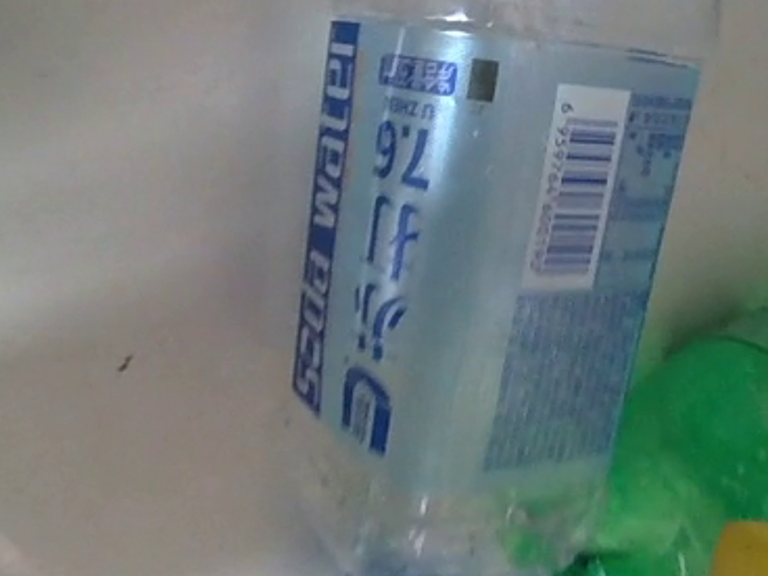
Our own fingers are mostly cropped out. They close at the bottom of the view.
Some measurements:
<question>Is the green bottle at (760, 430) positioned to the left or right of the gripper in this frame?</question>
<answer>Right</answer>
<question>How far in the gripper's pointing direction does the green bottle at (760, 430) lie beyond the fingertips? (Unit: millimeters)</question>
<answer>80 mm</answer>
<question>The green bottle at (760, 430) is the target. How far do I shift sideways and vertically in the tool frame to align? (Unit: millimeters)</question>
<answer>Right 94 mm, then down 41 mm</answer>
